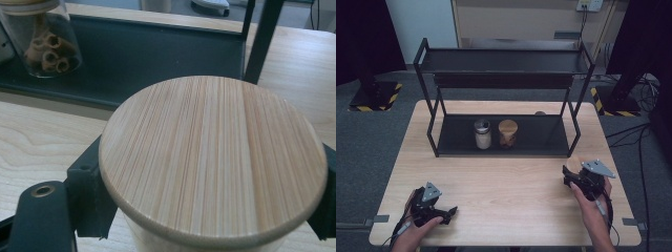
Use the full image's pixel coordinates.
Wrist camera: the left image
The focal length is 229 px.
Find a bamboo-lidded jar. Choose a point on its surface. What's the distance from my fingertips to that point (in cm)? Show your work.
Where the fingertips would meet: at (201, 139), depth ≈ 11.2 cm
Bamboo-lidded jar: at (213, 162), depth ≈ 6.7 cm
Ahead = object depth - fingertip depth = 6.7 - 11.2 = -4.5 cm
Right of the fingertips ≈ 0.0 cm
Down from the fingertips ≈ 0.4 cm
Straight-line distance = √(ahead² + right² + down²) = √((-4.5)² + 0.0² + 0.4²) = 4.5 cm
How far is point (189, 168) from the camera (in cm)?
6.5
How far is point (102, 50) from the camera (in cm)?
34.8
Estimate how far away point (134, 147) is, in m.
0.071
